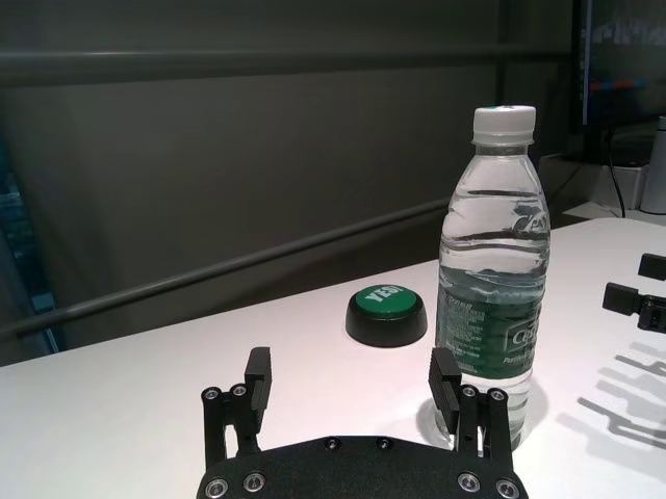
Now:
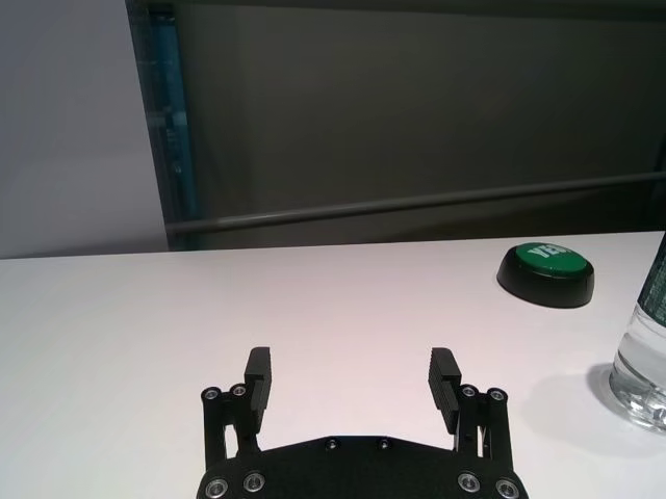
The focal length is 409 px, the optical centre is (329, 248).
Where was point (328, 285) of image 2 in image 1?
[179, 370]
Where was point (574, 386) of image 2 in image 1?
[407, 428]
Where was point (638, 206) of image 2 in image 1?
hidden
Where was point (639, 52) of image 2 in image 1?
[455, 87]
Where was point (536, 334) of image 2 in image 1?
[377, 379]
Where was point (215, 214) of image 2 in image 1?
[75, 296]
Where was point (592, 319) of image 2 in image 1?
[426, 351]
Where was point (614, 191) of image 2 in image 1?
hidden
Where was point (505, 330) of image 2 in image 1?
[350, 381]
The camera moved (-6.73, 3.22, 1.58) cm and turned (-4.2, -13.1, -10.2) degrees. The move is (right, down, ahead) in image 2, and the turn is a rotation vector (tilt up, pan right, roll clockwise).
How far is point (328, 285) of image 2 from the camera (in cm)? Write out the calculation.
Same point in image 1: (179, 370)
Lens distortion: small
Without the rotation = (179, 370) rotated by (4.2, 13.1, 10.2) degrees = (265, 314)
Parallax in x = 265 - 328 = -63 px
Pixels from centre = 265 - 329 = -64 px
Depth = (focal length * move right - pixels from centre * move ahead) / parallax = (409 * (-6.73) - (-64) * 1.58) / (-63) = (-2752.57 - (-101.12)) / (-63) = -2651.45 / (-63) = 42.1 cm
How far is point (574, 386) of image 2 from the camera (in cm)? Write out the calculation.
Same point in image 1: (407, 428)
Lens distortion: small
Without the rotation = (407, 428) rotated by (4.2, 13.1, 10.2) degrees = (473, 423)
Parallax in x = 473 - 574 = -101 px
Pixels from centre = 473 - 329 = 144 px
Depth = (focal length * move right - pixels from centre * move ahead) / parallax = (409 * (-6.73) - 144 * 1.58) / (-101) = (-2752.57 - 227.52) / (-101) = -2980.09 / (-101) = 29.5 cm
